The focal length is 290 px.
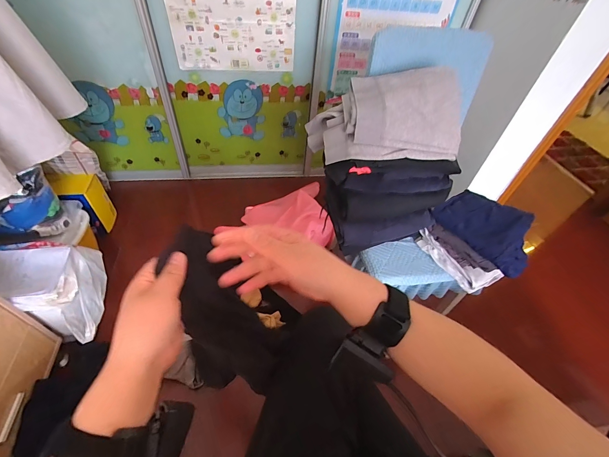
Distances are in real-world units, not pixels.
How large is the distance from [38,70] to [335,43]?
3.419ft

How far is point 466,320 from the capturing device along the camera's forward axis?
1.748 m

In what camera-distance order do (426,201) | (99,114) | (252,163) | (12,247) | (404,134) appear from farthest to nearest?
(252,163) > (99,114) > (12,247) > (426,201) > (404,134)

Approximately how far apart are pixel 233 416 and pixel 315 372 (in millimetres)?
681

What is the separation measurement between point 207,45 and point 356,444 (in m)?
1.452

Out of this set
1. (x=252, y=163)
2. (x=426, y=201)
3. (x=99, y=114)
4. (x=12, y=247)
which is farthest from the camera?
(x=252, y=163)

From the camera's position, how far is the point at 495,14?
110.7cm

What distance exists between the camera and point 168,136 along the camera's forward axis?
1519 millimetres

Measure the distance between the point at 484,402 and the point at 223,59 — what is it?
57.94 inches

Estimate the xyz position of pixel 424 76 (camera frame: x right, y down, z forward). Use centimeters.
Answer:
(30.5, -38.6, 73.4)

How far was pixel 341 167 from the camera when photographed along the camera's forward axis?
2.432 ft

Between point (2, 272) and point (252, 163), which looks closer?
point (2, 272)

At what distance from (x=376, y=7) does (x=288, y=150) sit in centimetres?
81.8

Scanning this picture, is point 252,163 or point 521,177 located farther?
point 252,163

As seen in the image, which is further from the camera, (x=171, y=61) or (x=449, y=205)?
(x=171, y=61)

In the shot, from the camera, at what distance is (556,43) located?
88.9cm

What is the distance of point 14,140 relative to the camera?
0.691 m

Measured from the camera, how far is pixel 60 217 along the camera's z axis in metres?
1.134

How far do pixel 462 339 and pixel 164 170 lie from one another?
1745 mm

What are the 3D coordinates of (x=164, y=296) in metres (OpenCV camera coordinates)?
(-0.135, 0.066, 0.280)

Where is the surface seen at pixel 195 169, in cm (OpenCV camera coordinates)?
(-65.1, -35.4, 172.8)

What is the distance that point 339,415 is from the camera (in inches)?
18.89

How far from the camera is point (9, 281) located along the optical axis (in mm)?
875
